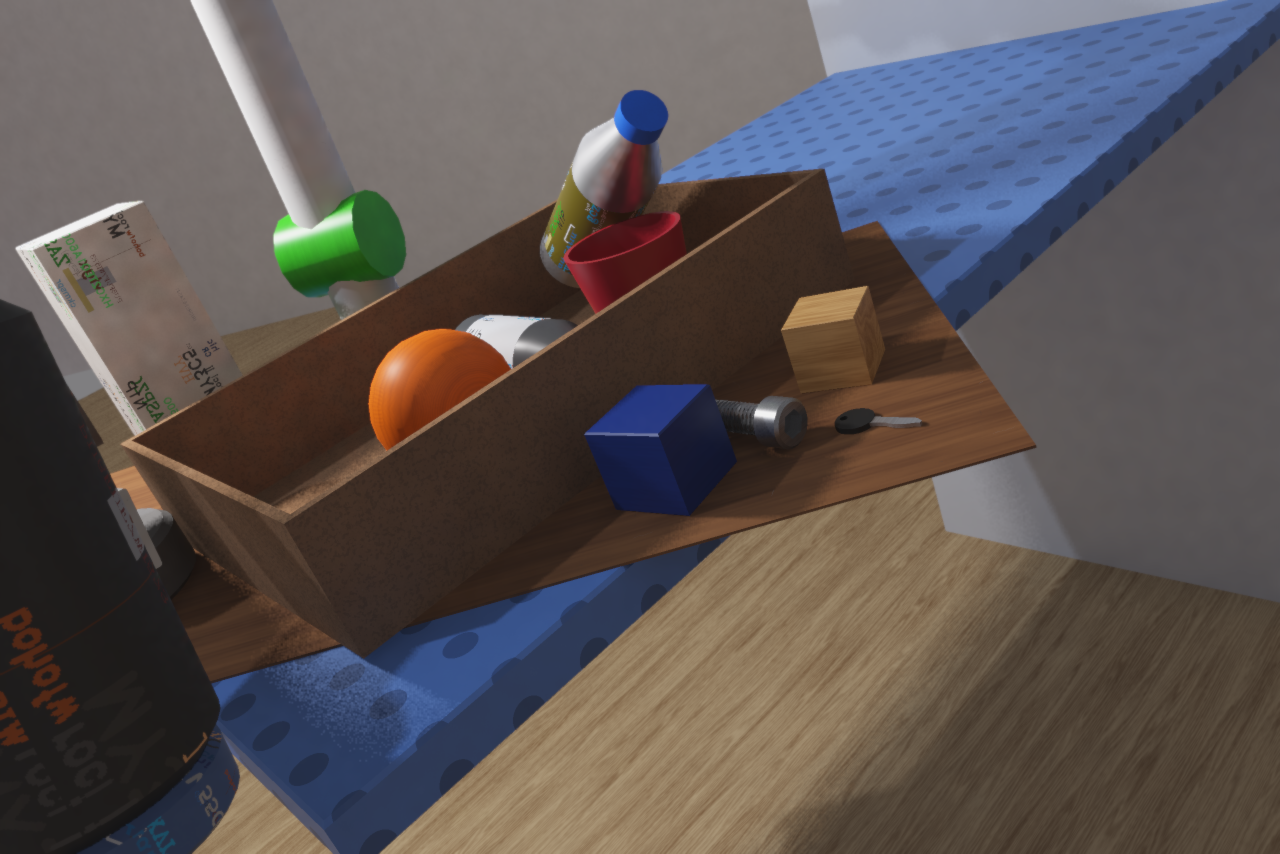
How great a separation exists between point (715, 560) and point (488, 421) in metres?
1.281

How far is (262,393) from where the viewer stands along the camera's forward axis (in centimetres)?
67.3

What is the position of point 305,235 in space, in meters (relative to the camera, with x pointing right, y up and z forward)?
(-0.236, 0.135, 0.724)

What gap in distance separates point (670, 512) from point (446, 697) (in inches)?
5.15

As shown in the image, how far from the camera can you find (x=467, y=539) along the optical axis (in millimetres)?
489

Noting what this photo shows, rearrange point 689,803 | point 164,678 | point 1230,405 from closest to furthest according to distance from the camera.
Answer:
point 164,678
point 1230,405
point 689,803

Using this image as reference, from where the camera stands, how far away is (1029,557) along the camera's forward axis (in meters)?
1.468

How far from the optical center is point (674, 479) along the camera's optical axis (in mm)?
462

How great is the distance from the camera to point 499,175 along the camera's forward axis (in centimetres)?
383.8

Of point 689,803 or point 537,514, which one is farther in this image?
point 689,803

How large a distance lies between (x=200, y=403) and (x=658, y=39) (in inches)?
120.38

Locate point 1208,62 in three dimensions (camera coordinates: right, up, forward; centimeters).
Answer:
(44.3, 28.4, 79.9)

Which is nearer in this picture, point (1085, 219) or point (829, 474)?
point (829, 474)

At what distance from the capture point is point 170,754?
21.7 cm

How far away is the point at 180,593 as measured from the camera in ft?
1.937

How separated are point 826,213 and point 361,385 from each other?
337 mm

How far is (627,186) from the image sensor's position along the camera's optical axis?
63.7cm
